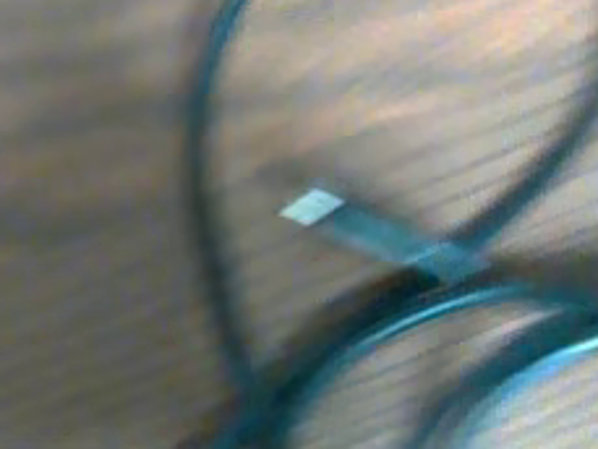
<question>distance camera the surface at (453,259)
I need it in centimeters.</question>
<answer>17.5 centimeters.</answer>
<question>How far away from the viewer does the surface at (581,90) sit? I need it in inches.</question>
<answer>7.4 inches.</answer>
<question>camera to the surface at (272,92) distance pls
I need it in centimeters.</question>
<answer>17.6 centimeters.</answer>
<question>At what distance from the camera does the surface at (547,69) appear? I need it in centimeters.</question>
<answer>18.8 centimeters.</answer>
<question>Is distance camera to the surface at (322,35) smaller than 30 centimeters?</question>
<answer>Yes.</answer>
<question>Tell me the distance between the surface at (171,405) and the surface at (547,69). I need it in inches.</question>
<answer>4.1 inches.</answer>
